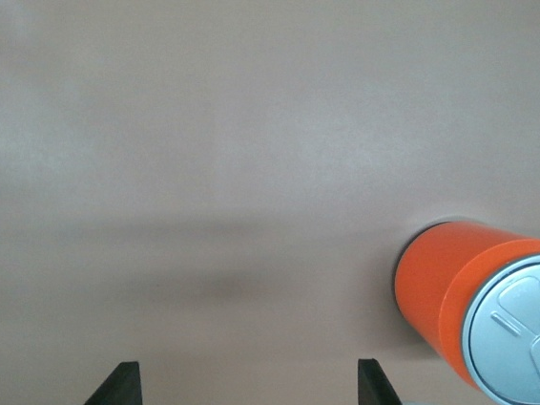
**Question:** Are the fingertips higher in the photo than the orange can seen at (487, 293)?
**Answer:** no

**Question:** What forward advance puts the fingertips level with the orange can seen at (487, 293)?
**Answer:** ~0.19 m

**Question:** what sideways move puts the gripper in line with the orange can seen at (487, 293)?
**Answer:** right: 0.22 m

